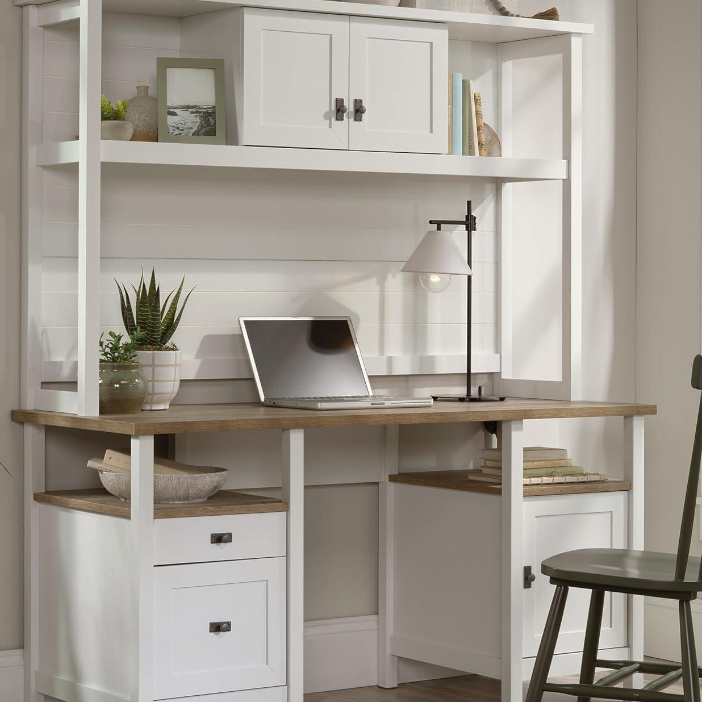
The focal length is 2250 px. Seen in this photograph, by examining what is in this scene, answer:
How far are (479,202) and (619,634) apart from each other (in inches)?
57.3

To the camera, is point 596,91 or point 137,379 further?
point 596,91

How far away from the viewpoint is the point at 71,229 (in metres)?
5.94

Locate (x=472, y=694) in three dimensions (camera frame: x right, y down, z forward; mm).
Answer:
(351, 990, 6479)

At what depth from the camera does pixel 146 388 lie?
565cm

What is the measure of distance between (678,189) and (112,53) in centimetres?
222

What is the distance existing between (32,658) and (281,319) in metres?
1.22

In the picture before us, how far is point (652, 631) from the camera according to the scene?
749cm

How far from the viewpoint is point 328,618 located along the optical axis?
6.64 m

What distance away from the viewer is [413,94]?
6.16 meters

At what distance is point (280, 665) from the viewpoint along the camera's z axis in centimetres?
544

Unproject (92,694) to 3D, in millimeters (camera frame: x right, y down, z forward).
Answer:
(-623, 829, 5422)

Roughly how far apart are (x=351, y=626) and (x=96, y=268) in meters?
1.72

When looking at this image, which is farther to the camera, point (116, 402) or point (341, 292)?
point (341, 292)

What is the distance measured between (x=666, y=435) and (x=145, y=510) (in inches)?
110

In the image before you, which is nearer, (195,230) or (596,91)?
(195,230)

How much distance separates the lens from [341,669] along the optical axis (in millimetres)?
6614

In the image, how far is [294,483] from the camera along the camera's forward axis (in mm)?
5467

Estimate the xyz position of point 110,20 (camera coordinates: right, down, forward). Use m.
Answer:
(-0.64, -0.88, 6.00)

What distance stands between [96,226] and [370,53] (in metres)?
1.04

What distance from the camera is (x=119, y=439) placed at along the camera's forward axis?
6.12 meters
